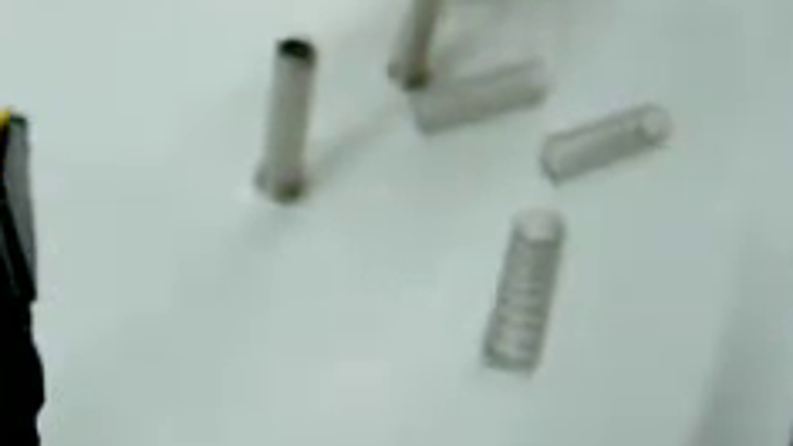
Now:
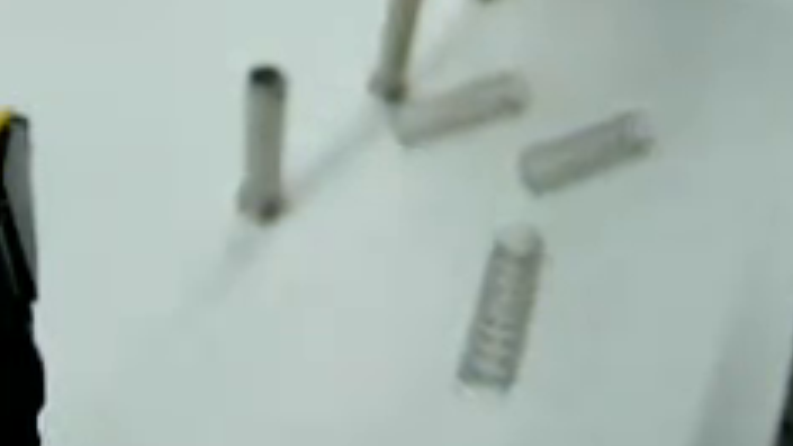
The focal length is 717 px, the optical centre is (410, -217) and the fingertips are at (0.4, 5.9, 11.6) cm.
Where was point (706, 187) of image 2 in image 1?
[717, 180]
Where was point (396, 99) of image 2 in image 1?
[416, 85]
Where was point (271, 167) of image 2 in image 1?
[295, 144]
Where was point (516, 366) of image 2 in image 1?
[538, 350]
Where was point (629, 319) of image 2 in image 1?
[647, 304]
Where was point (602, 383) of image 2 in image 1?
[622, 367]
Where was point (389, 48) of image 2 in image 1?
[411, 34]
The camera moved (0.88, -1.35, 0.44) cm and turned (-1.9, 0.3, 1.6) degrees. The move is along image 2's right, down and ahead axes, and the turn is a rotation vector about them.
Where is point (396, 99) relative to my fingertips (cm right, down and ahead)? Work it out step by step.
In image 1: (416, 85)
Lens distortion: large, but it mostly cancels out here
Without the rotation = (416, 85) rotated by (1.9, -0.3, -1.6) degrees = (420, 57)
Shift in y = 57 − 99 = -42 px
Pixels from centre = 57 − (-217) = 274 px
Depth = (focal length × move down − pixels from centre × move ahead) ÷ shift = (717 × (-1.35) − 274 × 0.44) ÷ (-42) = (-967.95 − 120.56) ÷ (-42) = -1088.51 ÷ (-42) = 25.9 cm
Right of the camera ≈ -0.6 cm
Down from the camera ≈ 12.3 cm
From the fingertips = (right, down, depth) − fingertips = (-0.6, 12.3, 25.9) − (0.4, 5.9, 11.6) = (-1.0, 6.4, 14.3) cm
Between the fingers? no
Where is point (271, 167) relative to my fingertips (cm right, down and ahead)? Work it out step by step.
In image 1: (295, 144)
Lens distortion: too large to triangulate
Estimated depth ≈ 18.4 cm
Right of the camera ≈ -4.0 cm
Down from the camera ≈ 11.1 cm
From the fingertips = (right, down, depth) − fingertips = (-4.0, 11.1, 18.4) − (0.4, 5.9, 11.6) = (-4.4, 5.2, 6.8) cm
Between the fingers? no
